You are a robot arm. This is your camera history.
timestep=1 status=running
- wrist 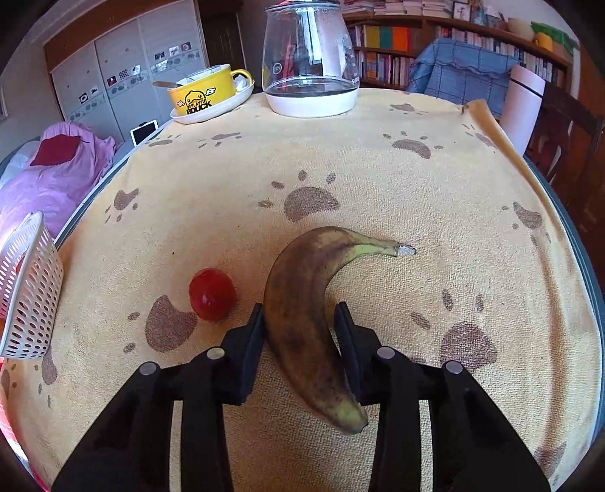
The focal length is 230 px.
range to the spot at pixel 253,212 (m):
0.182
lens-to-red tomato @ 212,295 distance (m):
0.116
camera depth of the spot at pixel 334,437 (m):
0.084
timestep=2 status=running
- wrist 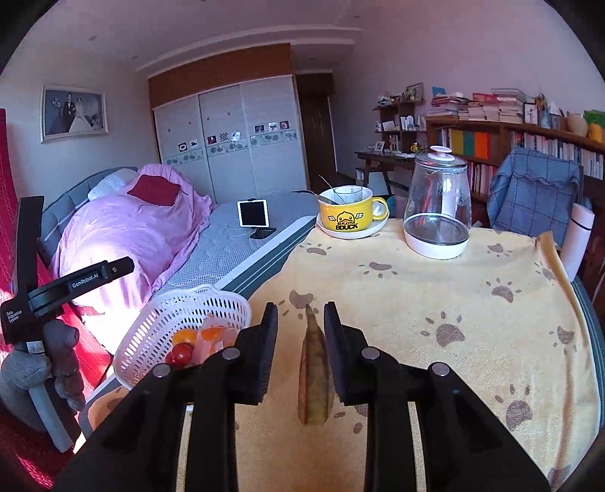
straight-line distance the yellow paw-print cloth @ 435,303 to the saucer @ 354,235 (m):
0.238
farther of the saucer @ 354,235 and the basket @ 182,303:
saucer
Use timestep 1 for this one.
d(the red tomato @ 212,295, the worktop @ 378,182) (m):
0.160
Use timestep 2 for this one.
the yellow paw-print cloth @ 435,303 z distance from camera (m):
0.303
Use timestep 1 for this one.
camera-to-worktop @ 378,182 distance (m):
0.190
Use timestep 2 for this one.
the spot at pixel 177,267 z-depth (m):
1.209
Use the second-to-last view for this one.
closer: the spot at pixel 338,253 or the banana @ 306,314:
banana @ 306,314
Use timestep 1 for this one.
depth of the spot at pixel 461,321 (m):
0.112
